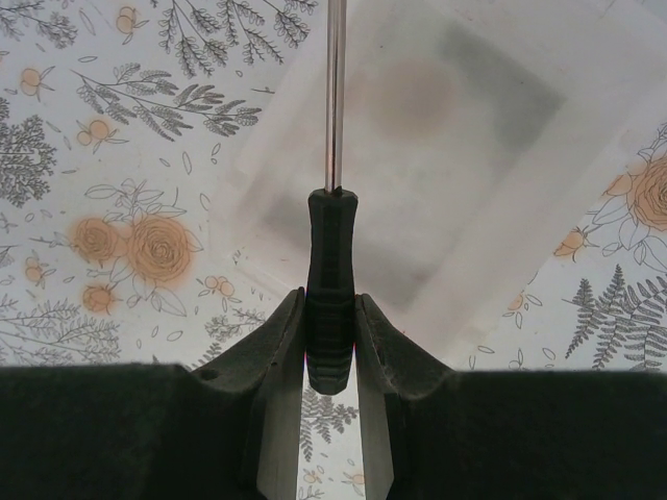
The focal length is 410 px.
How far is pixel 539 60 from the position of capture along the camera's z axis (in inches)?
8.18

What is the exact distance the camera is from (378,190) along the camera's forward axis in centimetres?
23.1

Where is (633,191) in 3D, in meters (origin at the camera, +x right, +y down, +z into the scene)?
(0.160, -0.031, 0.218)

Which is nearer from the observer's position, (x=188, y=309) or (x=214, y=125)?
(x=214, y=125)

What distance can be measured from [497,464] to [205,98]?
0.239 metres

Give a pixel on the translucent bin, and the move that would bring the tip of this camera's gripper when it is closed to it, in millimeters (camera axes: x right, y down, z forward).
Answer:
[448,156], offset (63, -69, 74)

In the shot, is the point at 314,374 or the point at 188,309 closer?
the point at 314,374

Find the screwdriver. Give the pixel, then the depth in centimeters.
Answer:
[331, 245], 13.2 centimeters

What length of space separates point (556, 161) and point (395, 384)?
19.8cm

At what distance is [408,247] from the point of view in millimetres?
236

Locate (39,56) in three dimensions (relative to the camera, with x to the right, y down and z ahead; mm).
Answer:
(-170, -110, 233)

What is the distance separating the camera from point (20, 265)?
0.869ft

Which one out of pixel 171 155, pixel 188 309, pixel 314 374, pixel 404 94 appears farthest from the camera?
pixel 188 309

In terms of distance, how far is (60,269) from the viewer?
10.34 inches

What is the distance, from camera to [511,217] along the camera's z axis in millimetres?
227

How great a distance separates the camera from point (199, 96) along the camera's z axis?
229mm

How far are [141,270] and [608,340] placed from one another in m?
0.286

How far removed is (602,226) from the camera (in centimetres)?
22.3

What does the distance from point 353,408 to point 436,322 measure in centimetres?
7.9
